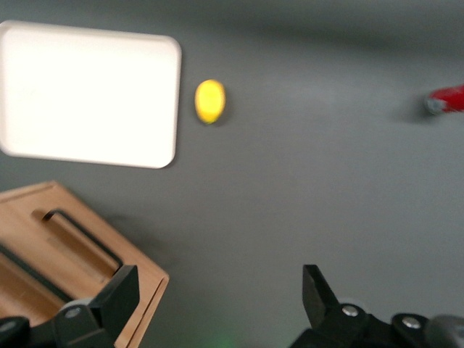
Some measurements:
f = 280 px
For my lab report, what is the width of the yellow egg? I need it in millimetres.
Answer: approx. 59 millimeters
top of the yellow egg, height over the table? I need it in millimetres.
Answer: approx. 42 millimeters
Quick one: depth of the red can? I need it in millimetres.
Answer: approx. 519 millimeters
